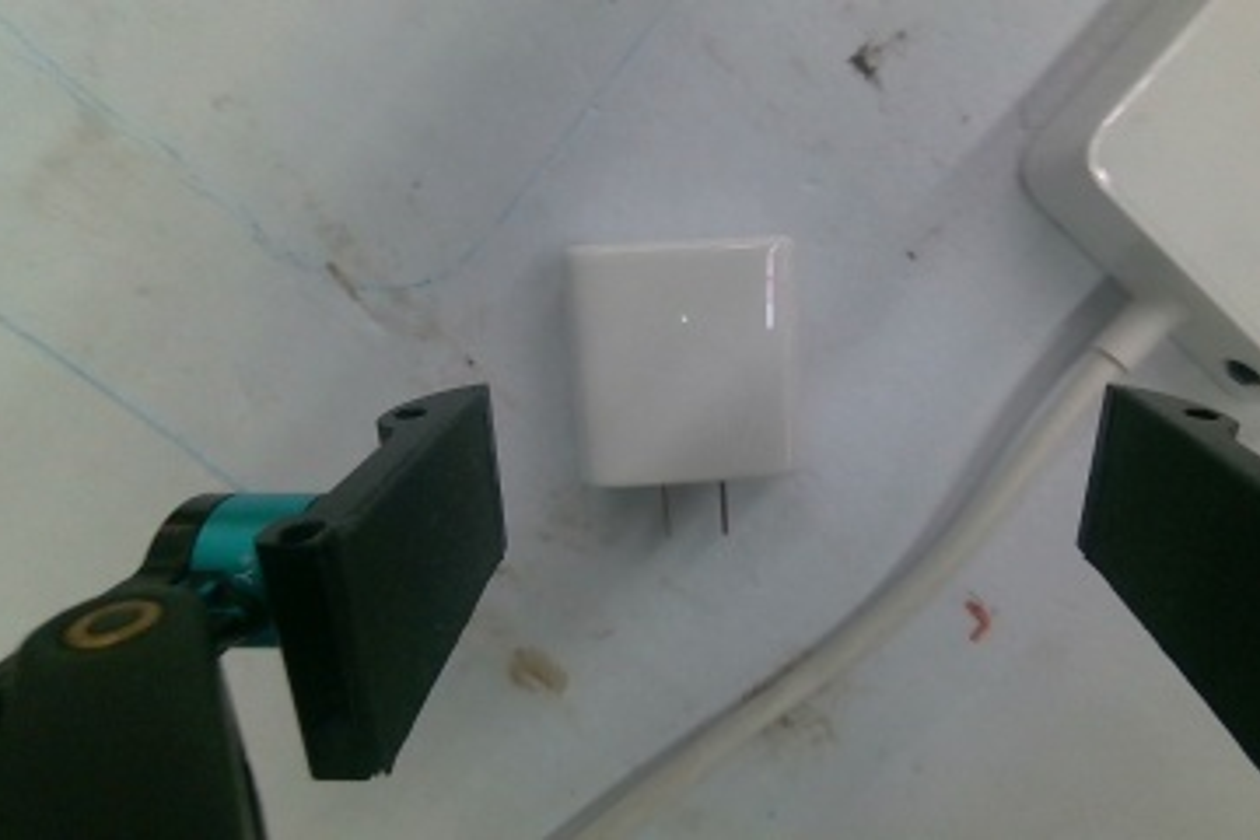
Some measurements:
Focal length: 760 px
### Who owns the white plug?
I can't tell from the photo who owns it.

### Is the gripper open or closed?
It's open.

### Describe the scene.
A white plug with two metal prongs lies on a scuffed, pale surface marked with thin blue lines. A white cable runs past it to a larger white device with rounded corners at the upper right. Dark gripper jaws show at the left and right, with a teal part on the left one.

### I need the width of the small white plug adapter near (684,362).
1.7 inches or so.

